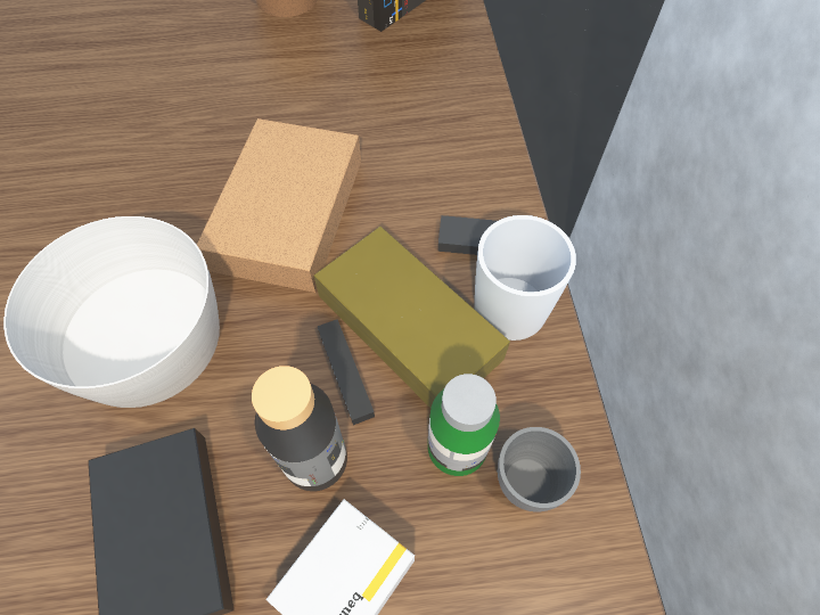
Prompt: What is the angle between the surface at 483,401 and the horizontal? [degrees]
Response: Around 0 deg.

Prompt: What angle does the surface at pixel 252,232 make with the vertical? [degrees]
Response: Around 90 deg.

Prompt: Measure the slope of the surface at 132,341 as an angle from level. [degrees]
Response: Around 0 deg.

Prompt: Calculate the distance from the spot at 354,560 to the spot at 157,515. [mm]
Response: Around 127 mm.

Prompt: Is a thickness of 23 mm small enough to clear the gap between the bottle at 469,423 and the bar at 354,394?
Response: Yes.

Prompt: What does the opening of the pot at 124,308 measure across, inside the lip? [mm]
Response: Around 131 mm.

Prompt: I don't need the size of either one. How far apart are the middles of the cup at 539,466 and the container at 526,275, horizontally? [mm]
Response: Around 135 mm.

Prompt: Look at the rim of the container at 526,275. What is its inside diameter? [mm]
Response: Around 60 mm.

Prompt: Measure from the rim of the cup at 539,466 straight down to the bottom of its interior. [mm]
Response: Around 41 mm.

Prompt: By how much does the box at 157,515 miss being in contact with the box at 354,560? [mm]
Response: Around 25 mm.

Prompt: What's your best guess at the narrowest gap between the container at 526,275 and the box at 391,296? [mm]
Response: Around 6 mm.

